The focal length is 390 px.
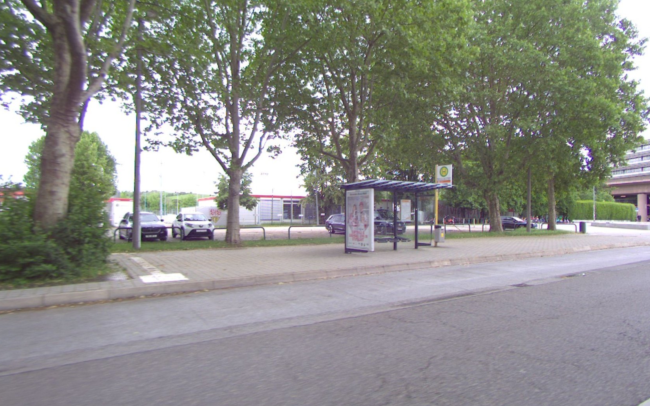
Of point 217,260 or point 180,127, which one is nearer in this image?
point 217,260

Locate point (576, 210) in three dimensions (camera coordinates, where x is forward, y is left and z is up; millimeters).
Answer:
(75366, -47960, -1358)

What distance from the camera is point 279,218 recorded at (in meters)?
46.7

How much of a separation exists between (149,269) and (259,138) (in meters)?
12.3

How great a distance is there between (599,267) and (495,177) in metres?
17.8

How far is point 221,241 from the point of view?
57.0 feet

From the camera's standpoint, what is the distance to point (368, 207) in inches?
504

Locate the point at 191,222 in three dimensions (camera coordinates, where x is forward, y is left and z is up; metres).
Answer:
(20.99, 7.36, -1.04)

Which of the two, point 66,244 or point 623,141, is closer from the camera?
point 66,244

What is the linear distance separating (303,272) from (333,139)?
1609 centimetres

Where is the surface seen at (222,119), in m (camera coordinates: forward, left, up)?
(20.68, 5.54, 4.35)

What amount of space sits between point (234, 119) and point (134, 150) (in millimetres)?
4897

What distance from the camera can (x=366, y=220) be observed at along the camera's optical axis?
12.9 metres

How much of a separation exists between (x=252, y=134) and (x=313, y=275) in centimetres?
1023

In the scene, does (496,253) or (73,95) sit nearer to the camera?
(73,95)

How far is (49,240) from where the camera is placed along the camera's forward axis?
807 cm

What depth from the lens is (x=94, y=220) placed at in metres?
9.20

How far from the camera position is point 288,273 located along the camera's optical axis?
928 centimetres

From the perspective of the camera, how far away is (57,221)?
27.3 ft

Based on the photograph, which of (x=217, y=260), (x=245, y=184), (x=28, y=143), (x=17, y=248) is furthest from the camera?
(x=28, y=143)

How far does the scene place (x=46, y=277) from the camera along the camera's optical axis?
25.5ft

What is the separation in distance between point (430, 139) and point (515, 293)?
25.7 metres

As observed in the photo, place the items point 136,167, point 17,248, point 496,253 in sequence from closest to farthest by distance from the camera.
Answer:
1. point 17,248
2. point 496,253
3. point 136,167
